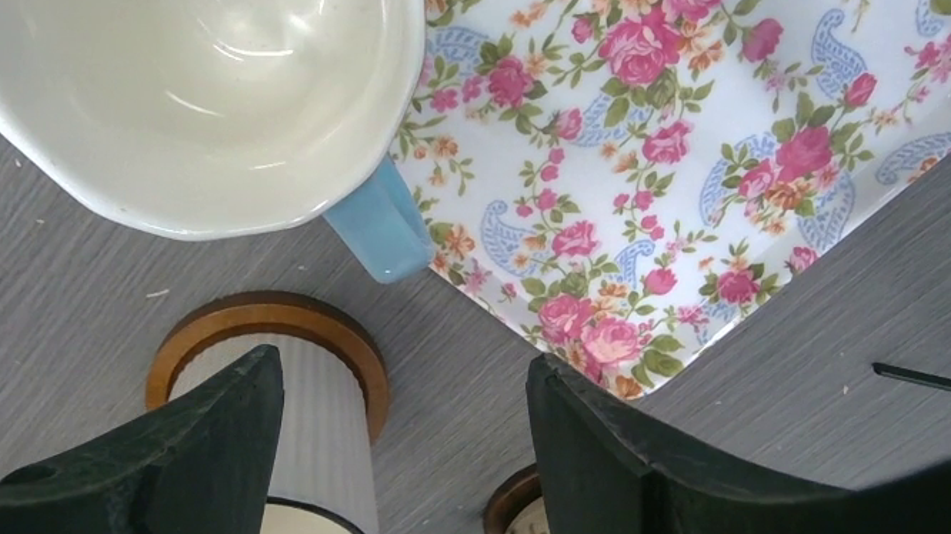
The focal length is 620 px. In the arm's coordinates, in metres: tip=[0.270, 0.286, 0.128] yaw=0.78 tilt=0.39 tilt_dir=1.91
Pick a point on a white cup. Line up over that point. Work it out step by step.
White cup: at (126, 80)
Where the gripper would land: (358, 192)
Error right in the image: about -0.055 m
Error up in the image: about 0.063 m
Image right, in the arm's axes = (cos(yaw), sin(yaw)) = (cos(0.78), sin(0.78)) = (0.711, 0.703)
Image up, in the arm's axes = (-sin(yaw), cos(yaw)) = (-0.703, 0.711)
Move = error right * image right + error up * image up = -0.055 * (0.711, 0.703) + 0.063 * (-0.703, 0.711) = (-0.083, 0.006) m
New position = tip + move = (0.270, 0.286) + (-0.083, 0.006) = (0.187, 0.292) m
Distance to move = sqrt((-0.083)^2 + 0.006^2) = 0.083 m
Already lined up (within 0.02 m)? 0.083 >= 0.02, so no
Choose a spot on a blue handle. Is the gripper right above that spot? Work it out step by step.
Blue handle: at (374, 217)
Where the gripper would land: (358, 192)
Error right in the image: about -0.004 m
Error up in the image: about 0.034 m, ignoring height (the point only appears below the landing spot because of the viewpoint)
Image right, in the arm's axes = (cos(yaw), sin(yaw)) = (cos(0.78), sin(0.78)) = (0.711, 0.703)
Image up, in the arm's axes = (-sin(yaw), cos(yaw)) = (-0.703, 0.711)
Move = error right * image right + error up * image up = -0.004 * (0.711, 0.703) + 0.034 * (-0.703, 0.711) = (-0.027, 0.021) m
New position = tip + move = (0.270, 0.286) + (-0.027, 0.021) = (0.243, 0.307) m
Distance to move = sqrt((-0.027)^2 + 0.021^2) = 0.034 m
Lined up (within 0.02 m)? 0.034 >= 0.02, so no
